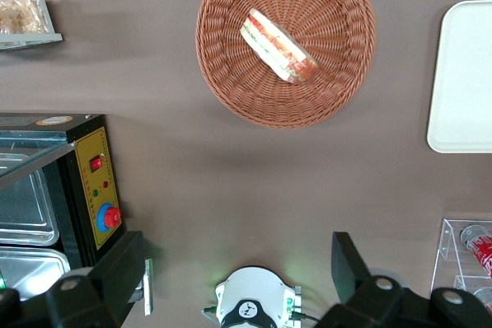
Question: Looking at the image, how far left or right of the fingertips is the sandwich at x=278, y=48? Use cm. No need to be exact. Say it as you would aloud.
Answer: right three centimetres

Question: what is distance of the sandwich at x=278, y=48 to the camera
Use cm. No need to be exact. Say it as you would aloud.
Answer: forty-eight centimetres

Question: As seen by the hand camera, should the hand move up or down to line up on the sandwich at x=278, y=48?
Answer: up

